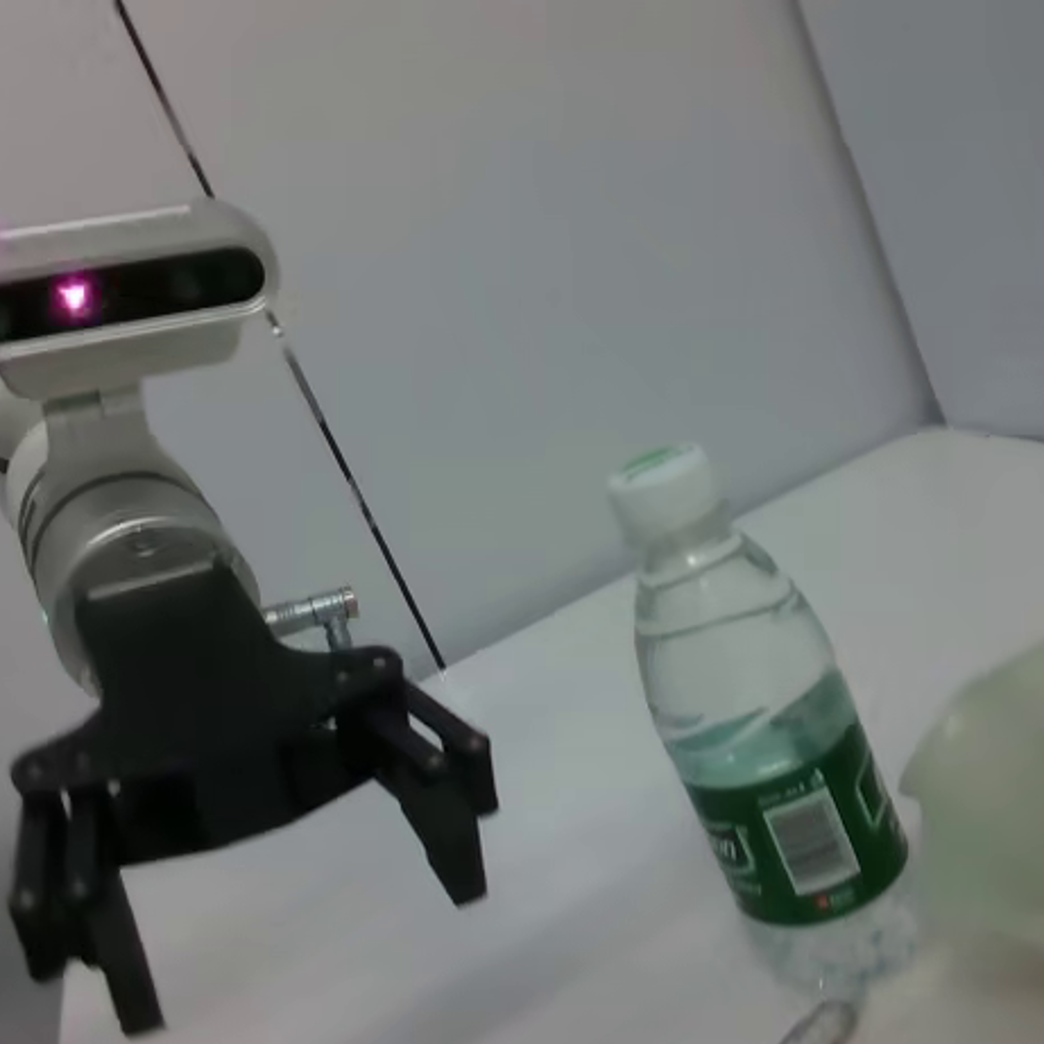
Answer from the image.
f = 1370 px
Q: Grasp planning: width of the bottle at [748, 696] (cm)? Digits only.
A: 6
Q: How long is the bottle at [748, 696] from one end to the other (cm)? Digits only.
A: 18
